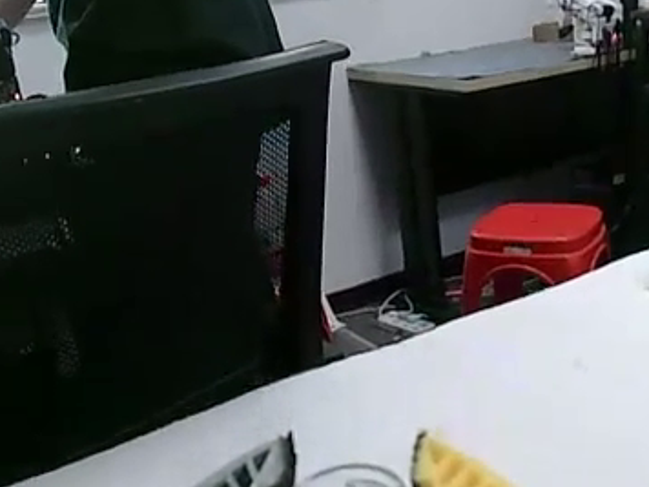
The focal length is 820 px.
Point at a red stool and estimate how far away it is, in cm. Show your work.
Pixel: (549, 243)
Opposite edges: (466, 265), (603, 221)
Apparent span = √((603 - 466)² + (265 - 221)²) = 144 px
True span ≈ 31.1 cm
Depth = focal length × true span / apparent span = 820 × 31.1 / 144 = 177.1 cm
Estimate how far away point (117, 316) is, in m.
0.584
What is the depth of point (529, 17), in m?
2.613
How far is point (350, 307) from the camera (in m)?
2.504
